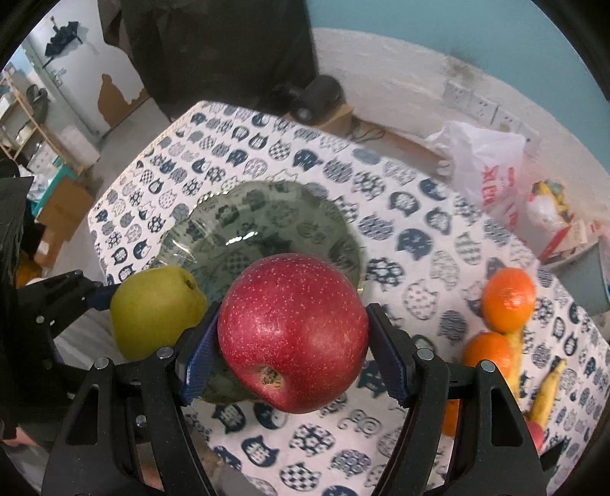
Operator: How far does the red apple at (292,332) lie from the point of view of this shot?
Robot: 0.079m.
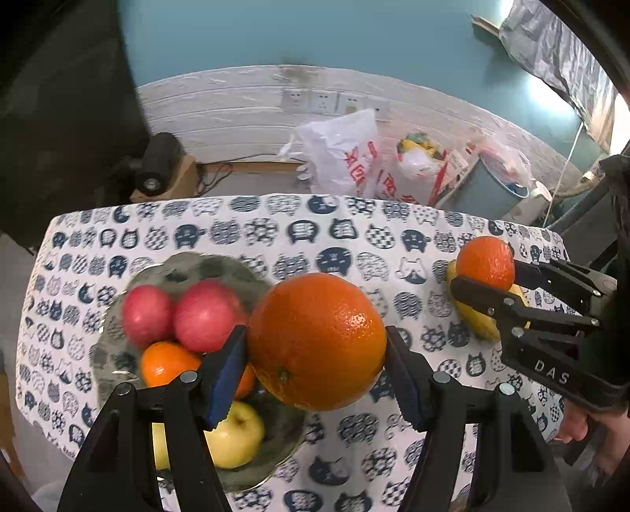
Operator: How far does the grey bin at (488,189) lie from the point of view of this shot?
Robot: 0.638m.
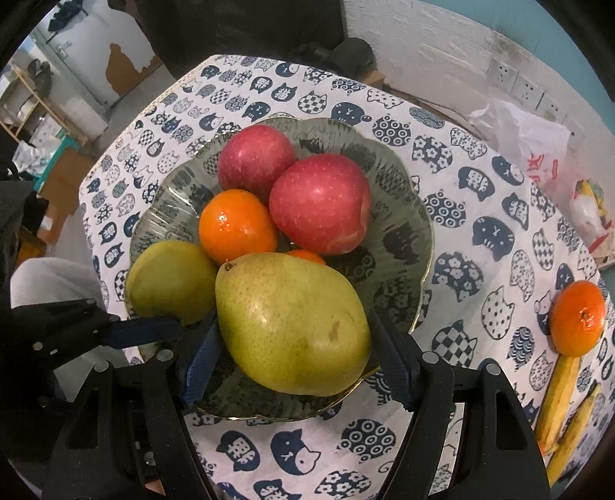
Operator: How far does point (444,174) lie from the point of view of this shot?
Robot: 0.181m.
